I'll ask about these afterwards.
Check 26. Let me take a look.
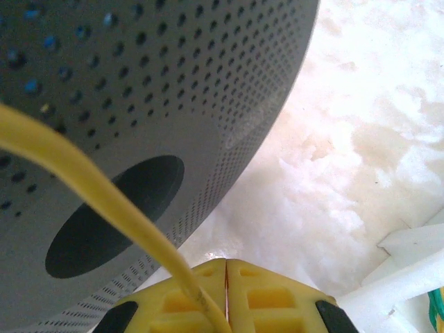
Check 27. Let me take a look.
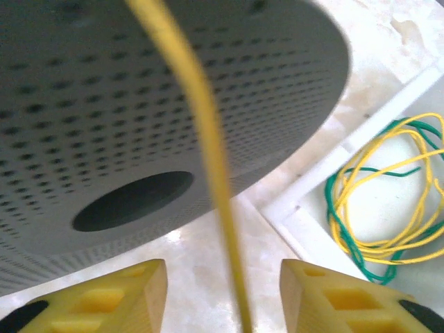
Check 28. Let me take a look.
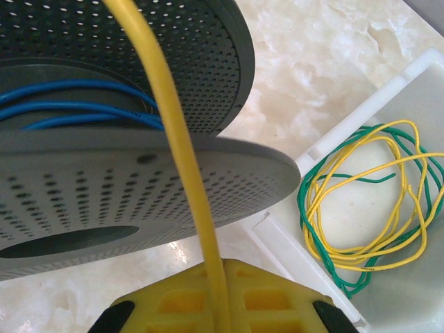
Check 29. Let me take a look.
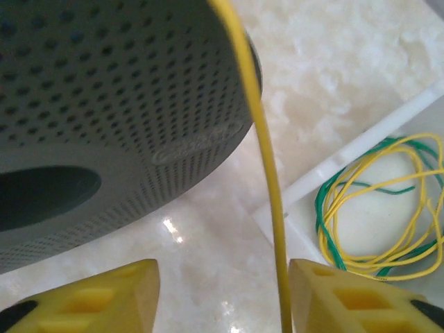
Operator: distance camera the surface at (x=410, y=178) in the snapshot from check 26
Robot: I'd estimate 18.9 centimetres.
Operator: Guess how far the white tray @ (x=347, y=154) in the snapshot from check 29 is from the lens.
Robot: The white tray @ (x=347, y=154) in the snapshot from check 29 sits about 17.0 centimetres away.
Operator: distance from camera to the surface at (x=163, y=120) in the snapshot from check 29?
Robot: Depth: 8.6 centimetres.
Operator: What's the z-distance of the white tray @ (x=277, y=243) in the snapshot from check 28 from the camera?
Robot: Looks like 18.9 centimetres.
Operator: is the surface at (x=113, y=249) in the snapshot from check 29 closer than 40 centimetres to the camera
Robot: yes
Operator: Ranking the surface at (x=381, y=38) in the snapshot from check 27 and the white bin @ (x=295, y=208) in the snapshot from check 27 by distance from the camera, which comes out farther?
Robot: The surface at (x=381, y=38) in the snapshot from check 27.
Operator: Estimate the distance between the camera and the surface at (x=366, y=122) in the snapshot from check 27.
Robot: The surface at (x=366, y=122) in the snapshot from check 27 sits about 17.1 centimetres away.
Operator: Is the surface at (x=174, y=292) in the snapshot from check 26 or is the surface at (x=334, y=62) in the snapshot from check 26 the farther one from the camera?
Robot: The surface at (x=334, y=62) in the snapshot from check 26 is more distant.
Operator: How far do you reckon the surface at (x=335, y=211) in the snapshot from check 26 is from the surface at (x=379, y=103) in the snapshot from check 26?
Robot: Roughly 9.2 centimetres in a straight line.
